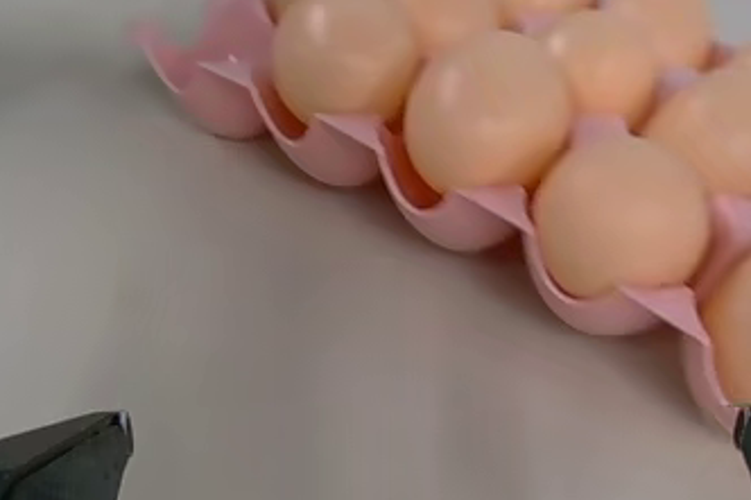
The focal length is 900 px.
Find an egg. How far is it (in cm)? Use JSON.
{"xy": [489, 105], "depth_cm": 21.5}
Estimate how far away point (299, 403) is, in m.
0.203
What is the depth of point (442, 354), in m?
0.220
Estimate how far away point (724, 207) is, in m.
0.207
